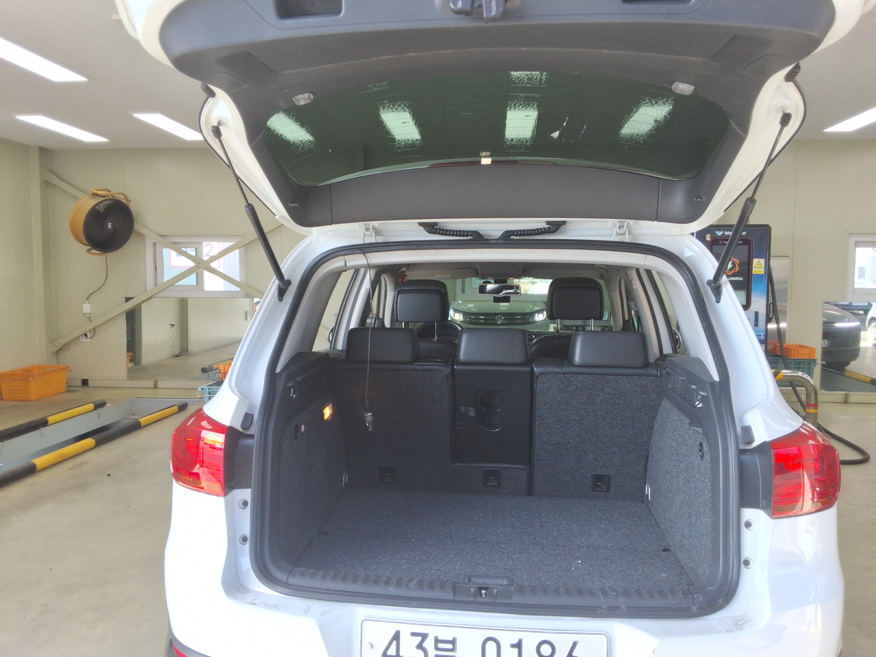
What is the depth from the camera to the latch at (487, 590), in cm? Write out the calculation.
Opposite edges: (454, 586), (513, 590)
True size parallel to the image plane ≈ 13.4 cm
Apparent size = √((513 - 454)² + (590 - 586)²) = 59 px
Focal length ≈ 710 px
Depth = focal length · true size / apparent size = 710 · 13.4 / 59 = 161.3 cm
